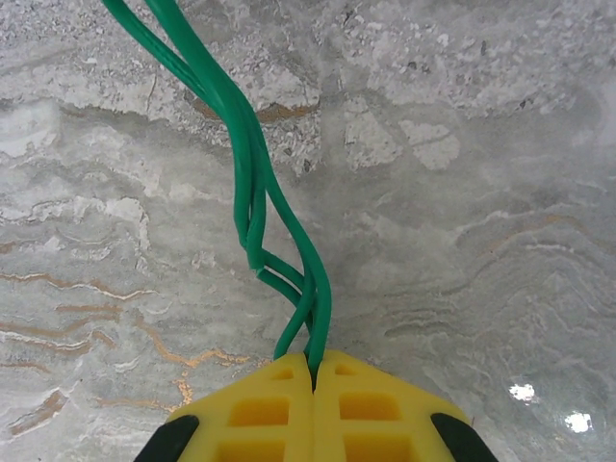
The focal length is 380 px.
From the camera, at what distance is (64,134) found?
11.7 cm

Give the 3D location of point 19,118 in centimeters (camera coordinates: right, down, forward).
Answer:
(-9.2, -3.6, 11.9)

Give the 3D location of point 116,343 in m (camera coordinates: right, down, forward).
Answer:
(-0.060, 0.035, 0.116)

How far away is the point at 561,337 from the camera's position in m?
0.10

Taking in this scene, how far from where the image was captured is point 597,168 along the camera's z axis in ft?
0.31

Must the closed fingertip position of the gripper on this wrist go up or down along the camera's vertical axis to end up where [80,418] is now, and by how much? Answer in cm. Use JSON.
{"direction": "down", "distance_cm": 2.4}

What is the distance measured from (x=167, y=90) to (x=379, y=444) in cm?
10.6

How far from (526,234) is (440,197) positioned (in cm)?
2.4

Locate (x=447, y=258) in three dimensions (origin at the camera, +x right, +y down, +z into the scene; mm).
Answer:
(37, 7, 101)

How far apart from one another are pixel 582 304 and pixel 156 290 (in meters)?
0.12

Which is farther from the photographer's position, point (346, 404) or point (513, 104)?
point (513, 104)

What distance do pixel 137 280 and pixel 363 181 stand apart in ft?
0.24

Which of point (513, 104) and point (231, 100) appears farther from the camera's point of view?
point (513, 104)

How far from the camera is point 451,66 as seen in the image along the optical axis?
0.10 m

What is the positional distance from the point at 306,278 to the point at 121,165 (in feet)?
0.22

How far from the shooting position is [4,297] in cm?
12.2

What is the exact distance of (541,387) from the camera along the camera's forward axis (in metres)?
0.10

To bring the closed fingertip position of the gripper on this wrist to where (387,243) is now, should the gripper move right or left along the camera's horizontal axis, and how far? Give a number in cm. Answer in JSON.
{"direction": "right", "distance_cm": 2.0}

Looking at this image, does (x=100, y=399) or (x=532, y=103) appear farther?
(x=100, y=399)

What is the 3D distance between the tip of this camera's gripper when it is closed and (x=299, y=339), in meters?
0.02

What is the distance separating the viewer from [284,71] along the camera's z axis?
0.347 feet

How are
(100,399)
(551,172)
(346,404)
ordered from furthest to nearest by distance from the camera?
(100,399), (551,172), (346,404)

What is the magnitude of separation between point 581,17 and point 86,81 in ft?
0.46

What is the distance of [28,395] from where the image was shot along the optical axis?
122 millimetres

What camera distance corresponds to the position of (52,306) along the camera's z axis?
4.70 inches

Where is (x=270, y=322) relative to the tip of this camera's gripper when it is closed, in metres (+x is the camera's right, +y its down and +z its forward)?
(-0.012, -0.009, 0.016)

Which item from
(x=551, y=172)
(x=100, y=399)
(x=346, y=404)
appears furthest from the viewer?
(x=100, y=399)
